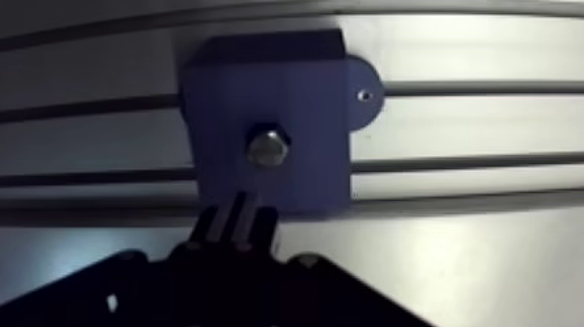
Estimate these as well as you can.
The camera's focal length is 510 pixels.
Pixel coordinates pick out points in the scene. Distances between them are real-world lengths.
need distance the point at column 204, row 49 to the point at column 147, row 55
approx 5.4 centimetres
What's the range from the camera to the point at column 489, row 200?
The point at column 489, row 200 sits about 31.4 centimetres away.
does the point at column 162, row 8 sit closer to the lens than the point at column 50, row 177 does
yes
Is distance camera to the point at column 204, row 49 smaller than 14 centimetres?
no
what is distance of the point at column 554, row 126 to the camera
It's about 29.0 centimetres away.
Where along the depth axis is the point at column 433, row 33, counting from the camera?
I'd estimate 27.1 centimetres.
